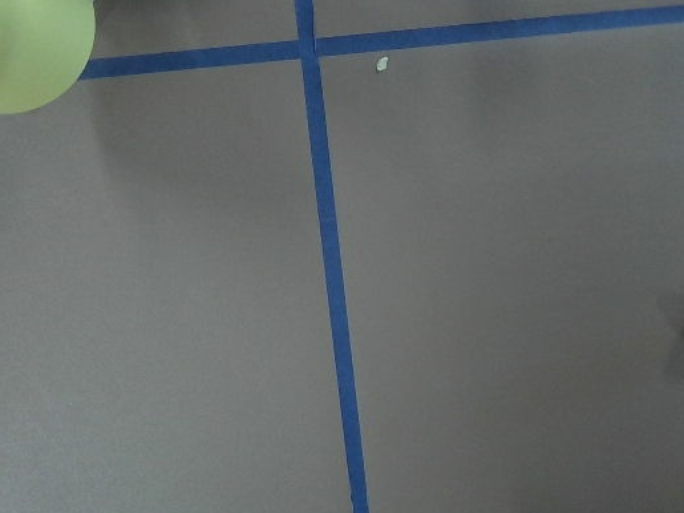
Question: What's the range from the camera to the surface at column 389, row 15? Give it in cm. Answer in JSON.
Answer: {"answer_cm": 33.6}

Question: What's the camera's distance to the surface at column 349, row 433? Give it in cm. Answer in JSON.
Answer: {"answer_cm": 36.5}

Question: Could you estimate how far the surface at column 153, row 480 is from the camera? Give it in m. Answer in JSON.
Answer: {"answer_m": 0.358}

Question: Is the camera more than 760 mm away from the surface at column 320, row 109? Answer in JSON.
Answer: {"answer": false}

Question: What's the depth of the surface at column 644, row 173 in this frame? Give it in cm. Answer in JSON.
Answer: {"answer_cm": 36.1}

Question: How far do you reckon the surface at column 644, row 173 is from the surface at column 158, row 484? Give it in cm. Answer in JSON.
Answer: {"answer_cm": 33.5}

